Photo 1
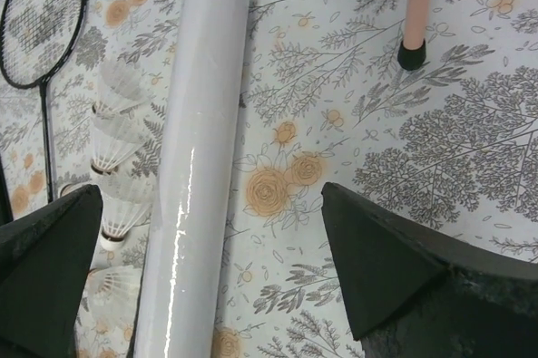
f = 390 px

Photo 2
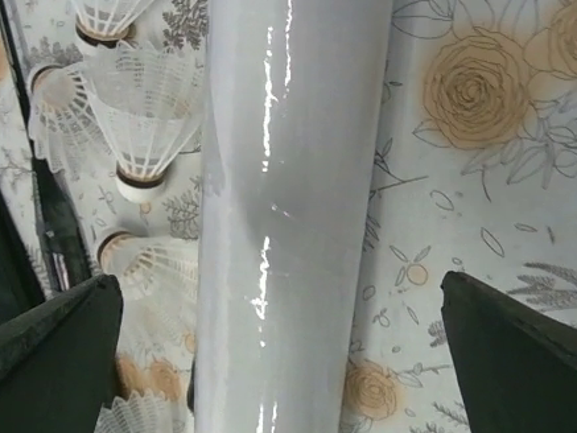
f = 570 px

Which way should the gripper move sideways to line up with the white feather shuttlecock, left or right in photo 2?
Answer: Left.
